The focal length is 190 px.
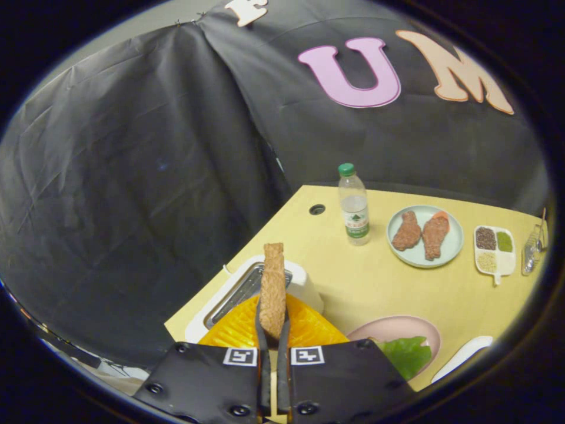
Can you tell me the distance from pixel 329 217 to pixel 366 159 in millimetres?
272

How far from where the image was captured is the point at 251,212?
82.9cm

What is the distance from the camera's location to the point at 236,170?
74.7 centimetres

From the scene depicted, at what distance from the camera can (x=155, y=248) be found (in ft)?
1.899

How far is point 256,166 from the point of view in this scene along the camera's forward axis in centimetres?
78.6

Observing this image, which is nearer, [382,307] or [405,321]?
[405,321]

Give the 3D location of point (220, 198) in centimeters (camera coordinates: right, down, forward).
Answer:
(-23.9, -6.1, 72.6)

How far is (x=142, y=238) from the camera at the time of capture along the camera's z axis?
54.2cm

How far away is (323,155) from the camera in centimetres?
68.9

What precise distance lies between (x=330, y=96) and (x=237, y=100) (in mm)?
388

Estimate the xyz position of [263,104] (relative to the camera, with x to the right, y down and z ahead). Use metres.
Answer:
(-0.070, -0.486, 0.647)

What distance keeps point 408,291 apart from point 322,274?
8.03 inches

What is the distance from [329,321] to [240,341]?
1.013 ft

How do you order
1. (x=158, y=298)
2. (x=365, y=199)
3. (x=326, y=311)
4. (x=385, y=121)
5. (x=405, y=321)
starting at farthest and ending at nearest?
(x=158, y=298), (x=385, y=121), (x=365, y=199), (x=326, y=311), (x=405, y=321)

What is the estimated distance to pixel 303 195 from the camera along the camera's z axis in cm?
76.0

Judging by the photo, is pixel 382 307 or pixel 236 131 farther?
pixel 236 131

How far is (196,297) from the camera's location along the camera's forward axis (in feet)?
1.530

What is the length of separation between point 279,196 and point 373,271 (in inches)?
24.57

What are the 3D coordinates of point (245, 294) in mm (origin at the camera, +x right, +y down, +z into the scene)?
(-55, 141, 261)

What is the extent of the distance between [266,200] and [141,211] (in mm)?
524

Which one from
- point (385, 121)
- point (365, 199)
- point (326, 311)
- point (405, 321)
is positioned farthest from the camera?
point (385, 121)

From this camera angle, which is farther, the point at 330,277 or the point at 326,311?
the point at 330,277

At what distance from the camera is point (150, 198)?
55.5 centimetres
